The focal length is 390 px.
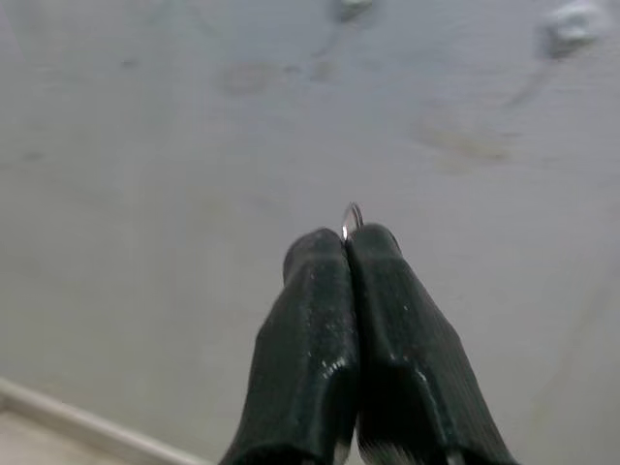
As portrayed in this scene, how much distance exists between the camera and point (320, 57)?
48.5 centimetres

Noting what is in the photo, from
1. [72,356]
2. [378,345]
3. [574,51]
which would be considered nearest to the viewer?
[378,345]

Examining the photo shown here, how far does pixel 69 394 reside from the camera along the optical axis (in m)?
0.860

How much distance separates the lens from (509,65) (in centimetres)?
42.7

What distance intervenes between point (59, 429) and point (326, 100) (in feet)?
3.103

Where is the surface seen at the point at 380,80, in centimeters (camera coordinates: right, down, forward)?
(8.6, -18.0, 47.1)

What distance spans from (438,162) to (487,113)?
0.250ft

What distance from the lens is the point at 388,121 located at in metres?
0.484

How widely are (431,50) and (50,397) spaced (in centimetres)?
102.6

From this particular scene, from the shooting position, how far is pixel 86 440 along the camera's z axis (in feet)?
2.883

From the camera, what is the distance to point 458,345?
0.064m

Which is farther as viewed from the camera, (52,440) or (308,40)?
(52,440)

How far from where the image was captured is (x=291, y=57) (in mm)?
496

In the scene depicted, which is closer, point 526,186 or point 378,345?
point 378,345

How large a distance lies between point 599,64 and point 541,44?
6.1cm

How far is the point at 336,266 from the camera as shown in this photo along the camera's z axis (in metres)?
0.072

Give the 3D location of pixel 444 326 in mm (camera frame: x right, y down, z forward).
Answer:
(22, 16, 64)

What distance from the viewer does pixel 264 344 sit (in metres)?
0.062

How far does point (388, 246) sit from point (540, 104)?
1.457 ft

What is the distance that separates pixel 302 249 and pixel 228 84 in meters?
0.506

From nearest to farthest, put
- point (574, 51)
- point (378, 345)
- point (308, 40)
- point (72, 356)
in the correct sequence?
point (378, 345)
point (574, 51)
point (308, 40)
point (72, 356)

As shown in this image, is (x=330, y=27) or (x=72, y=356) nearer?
(x=330, y=27)

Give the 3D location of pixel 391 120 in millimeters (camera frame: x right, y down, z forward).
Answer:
(102, -134, 482)
